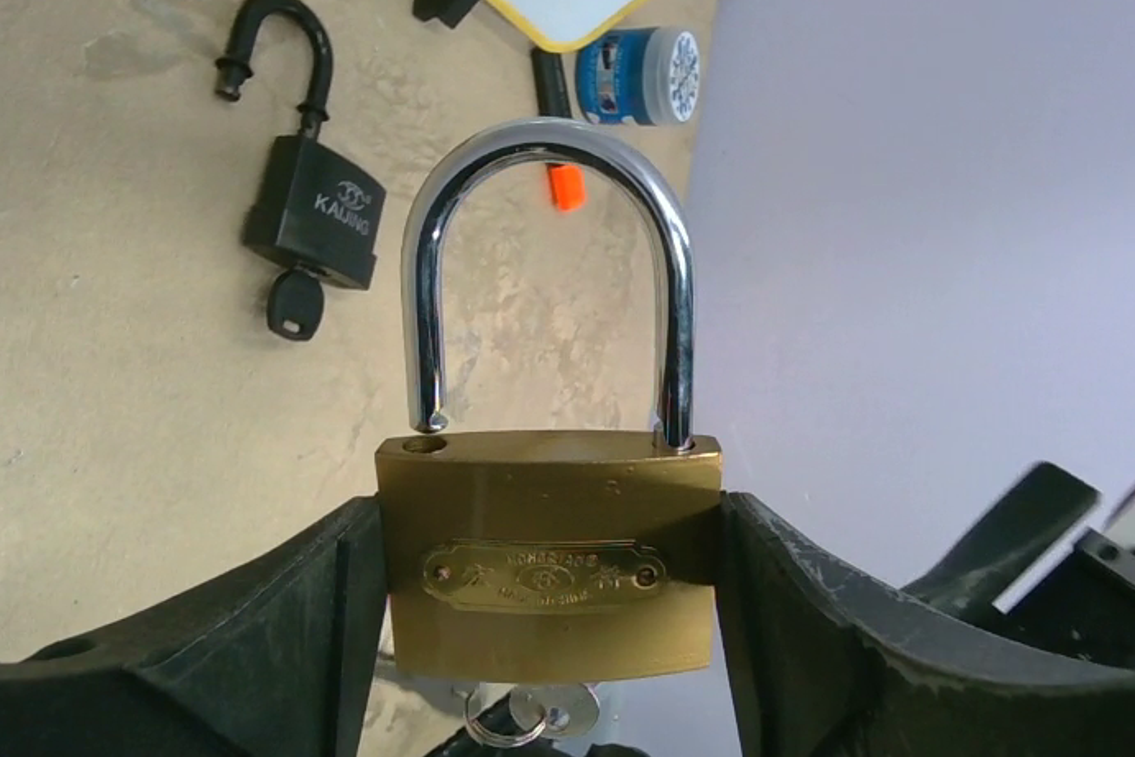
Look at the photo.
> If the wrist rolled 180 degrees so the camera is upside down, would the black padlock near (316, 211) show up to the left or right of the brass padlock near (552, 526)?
right
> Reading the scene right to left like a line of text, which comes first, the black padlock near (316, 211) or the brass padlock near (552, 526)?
the brass padlock
